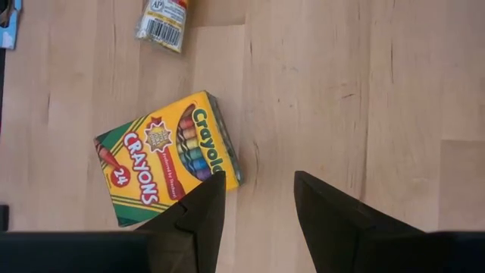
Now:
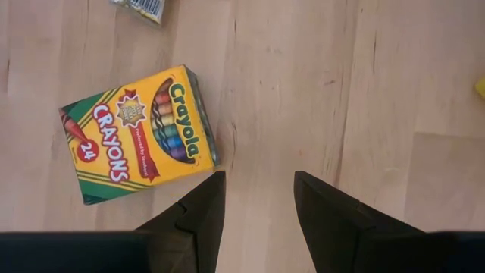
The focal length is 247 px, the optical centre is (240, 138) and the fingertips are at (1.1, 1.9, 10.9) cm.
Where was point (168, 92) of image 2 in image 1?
[191, 117]
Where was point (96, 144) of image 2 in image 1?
[128, 170]
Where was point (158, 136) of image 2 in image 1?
[184, 159]
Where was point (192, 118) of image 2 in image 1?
[215, 141]
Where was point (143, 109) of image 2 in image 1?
[169, 134]
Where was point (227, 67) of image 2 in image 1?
[246, 89]
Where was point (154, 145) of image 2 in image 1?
[180, 168]
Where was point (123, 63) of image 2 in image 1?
[148, 92]
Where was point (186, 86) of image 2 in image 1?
[208, 110]
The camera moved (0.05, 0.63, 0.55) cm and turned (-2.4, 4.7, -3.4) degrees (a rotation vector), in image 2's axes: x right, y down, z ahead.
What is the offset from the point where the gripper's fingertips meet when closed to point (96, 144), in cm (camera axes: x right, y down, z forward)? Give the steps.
Match in image 1: (128, 170)
Lens distortion: small
With the camera's turn undone = (128, 170) rotated by (2.4, -4.7, 3.4) degrees = (102, 153)
Shift in y = 153 − 144 = 9 px, too small to triangulate
Depth by eye ≈ 16.8 cm
Right of the camera = (x − centre x) × depth / focal length = (96 − 240) × 16.8 / 247 = -9.8 cm
Down from the camera = (y − centre y) × depth / focal length = (144 − 138) × 16.8 / 247 = 0.4 cm
Offset = (right, down, depth) − fingertips = (-9.8, 0.4, 16.8) − (1.1, 1.9, 10.9) = (-10.9, -1.5, 5.9) cm
Between the fingers? no
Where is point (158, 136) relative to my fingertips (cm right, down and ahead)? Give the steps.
Match in image 1: (184, 159)
Lens distortion: small
With the camera's turn undone = (184, 159) rotated by (2.4, -4.7, 3.4) degrees = (162, 145)
Shift in y = 145 − 136 = 9 px, too small to triangulate
Depth by eye ≈ 16.4 cm
Right of the camera = (x − centre x) × depth / focal length = (158 − 240) × 16.4 / 247 = -5.4 cm
Down from the camera = (y − centre y) × depth / focal length = (136 − 138) × 16.4 / 247 = -0.1 cm
Offset = (right, down, depth) − fingertips = (-5.4, -0.1, 16.4) − (1.1, 1.9, 10.9) = (-6.5, -2.0, 5.5) cm
Between the fingers? no
